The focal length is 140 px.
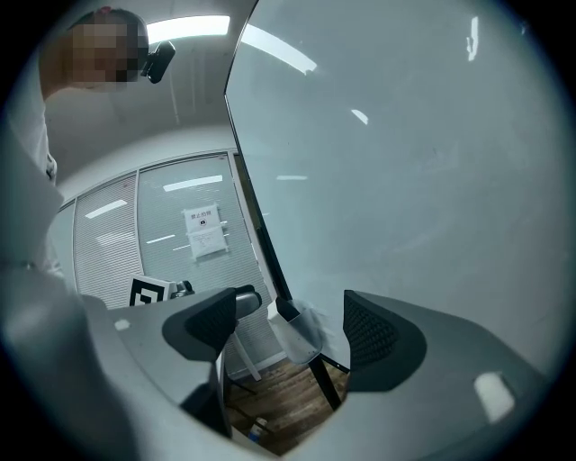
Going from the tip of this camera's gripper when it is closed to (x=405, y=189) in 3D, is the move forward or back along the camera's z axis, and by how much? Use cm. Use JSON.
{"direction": "back", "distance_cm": 3.0}

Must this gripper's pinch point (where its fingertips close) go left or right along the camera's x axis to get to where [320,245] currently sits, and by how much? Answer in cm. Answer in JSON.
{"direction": "right", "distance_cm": 4.7}

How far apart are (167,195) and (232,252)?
35.07 inches

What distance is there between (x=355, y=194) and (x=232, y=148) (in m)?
1.838

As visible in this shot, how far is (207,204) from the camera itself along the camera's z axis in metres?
1.230

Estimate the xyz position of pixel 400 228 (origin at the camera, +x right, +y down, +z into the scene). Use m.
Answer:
(0.084, 0.000, 0.086)

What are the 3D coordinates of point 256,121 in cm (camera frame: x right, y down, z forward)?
(-6.0, -20.8, 22.0)

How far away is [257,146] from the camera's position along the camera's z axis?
24.0 cm

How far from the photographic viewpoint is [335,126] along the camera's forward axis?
106 millimetres

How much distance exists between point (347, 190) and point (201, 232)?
1335 mm

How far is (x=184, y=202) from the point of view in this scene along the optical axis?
114.3 centimetres

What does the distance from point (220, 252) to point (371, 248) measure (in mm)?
1286

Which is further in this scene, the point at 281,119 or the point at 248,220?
the point at 248,220

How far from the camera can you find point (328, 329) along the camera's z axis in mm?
184

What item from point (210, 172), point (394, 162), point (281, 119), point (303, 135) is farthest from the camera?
point (210, 172)

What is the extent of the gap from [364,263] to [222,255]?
1269 millimetres

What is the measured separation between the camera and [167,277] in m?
0.926

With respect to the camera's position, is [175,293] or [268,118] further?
[268,118]

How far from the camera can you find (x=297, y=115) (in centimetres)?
13.9

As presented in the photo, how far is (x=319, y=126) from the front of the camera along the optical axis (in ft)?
0.393

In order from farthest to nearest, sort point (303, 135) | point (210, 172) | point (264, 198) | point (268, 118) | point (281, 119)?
point (210, 172)
point (264, 198)
point (268, 118)
point (281, 119)
point (303, 135)

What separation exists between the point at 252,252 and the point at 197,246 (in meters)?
0.516

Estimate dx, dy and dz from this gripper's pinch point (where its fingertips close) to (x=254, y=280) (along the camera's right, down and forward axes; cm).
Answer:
(-31.5, 44.1, 111.5)

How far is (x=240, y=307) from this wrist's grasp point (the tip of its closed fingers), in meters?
0.085

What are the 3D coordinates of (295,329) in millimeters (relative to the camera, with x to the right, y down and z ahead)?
(12, 157, 184)

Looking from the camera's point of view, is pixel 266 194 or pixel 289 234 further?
pixel 266 194

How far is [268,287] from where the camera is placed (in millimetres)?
1246
